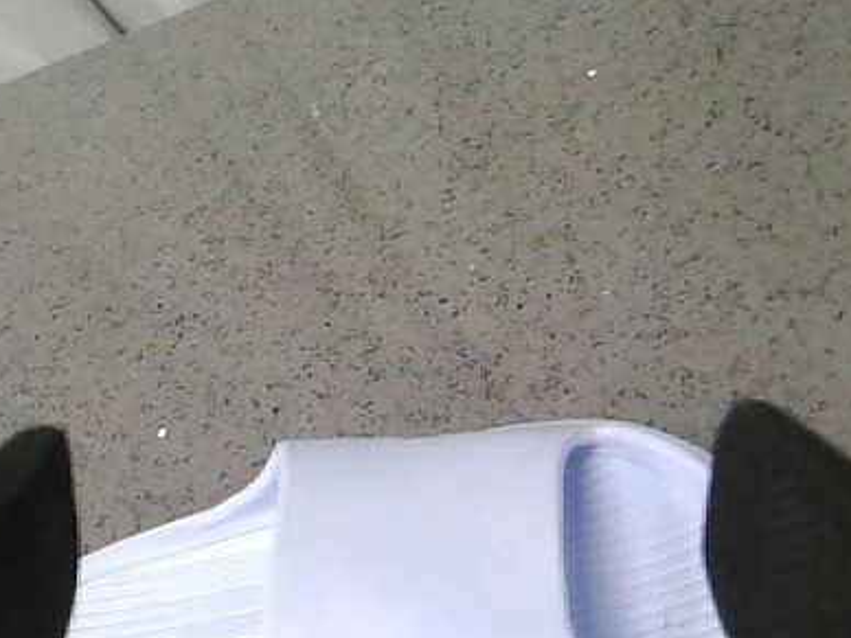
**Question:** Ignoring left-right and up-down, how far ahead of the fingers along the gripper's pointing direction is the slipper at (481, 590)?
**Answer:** Around 4.4 inches to go.

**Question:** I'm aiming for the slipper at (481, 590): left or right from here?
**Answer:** Right for the slipper at (481, 590).

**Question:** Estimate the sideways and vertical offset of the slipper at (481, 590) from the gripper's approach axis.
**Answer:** Shift 0.9 inches to the right and 4.3 inches down.

